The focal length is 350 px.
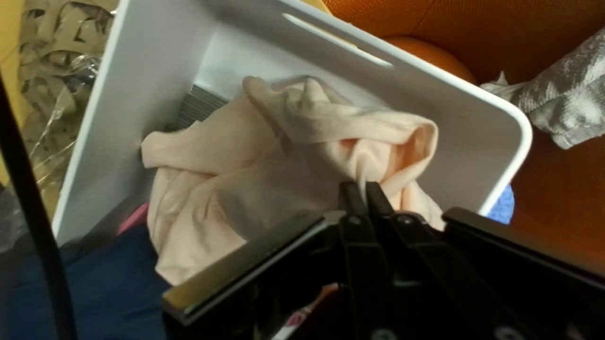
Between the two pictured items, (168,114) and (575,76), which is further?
(575,76)

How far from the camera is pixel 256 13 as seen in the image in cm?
30.8

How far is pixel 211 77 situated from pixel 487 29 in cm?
42.4

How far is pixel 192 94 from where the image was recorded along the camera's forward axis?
1.271ft

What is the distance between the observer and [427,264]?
9.2 centimetres

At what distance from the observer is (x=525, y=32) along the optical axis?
496 millimetres

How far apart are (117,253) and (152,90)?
5.97 inches

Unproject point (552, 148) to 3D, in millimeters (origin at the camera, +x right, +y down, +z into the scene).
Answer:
(435, -38, 603)

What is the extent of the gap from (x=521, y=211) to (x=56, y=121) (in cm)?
77.2

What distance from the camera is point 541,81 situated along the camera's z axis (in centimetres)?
50.2

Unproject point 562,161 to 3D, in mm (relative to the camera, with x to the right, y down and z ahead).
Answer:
(443, -14, 592)

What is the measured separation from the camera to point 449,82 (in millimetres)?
225

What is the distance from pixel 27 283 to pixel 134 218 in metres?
0.122

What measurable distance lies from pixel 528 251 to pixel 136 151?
343 millimetres

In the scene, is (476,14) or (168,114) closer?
(168,114)

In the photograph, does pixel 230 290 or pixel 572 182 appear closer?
pixel 230 290

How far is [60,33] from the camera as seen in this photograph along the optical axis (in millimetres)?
309

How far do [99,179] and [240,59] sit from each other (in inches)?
7.41

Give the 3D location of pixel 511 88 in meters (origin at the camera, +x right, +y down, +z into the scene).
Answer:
(0.342, -0.134, 0.570)

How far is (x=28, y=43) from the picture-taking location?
32.7 cm

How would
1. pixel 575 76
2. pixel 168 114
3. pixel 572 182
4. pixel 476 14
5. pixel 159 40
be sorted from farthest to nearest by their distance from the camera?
pixel 572 182
pixel 476 14
pixel 575 76
pixel 168 114
pixel 159 40

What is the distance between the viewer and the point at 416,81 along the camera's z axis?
0.868 ft

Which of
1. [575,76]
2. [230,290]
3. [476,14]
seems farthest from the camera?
[476,14]
